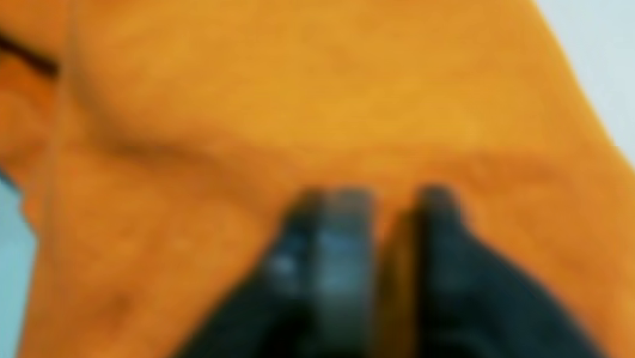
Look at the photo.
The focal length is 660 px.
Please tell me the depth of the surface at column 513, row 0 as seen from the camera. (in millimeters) about 142 mm
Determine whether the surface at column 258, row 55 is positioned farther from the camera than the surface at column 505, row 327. yep
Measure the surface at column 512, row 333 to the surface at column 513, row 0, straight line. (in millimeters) about 90 mm
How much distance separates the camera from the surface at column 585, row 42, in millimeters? about 142 mm
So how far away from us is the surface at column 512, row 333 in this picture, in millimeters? about 74 mm
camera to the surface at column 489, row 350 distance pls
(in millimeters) about 74 mm
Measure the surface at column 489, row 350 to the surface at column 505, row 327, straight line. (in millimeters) about 4 mm
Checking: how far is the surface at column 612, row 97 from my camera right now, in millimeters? about 135 mm
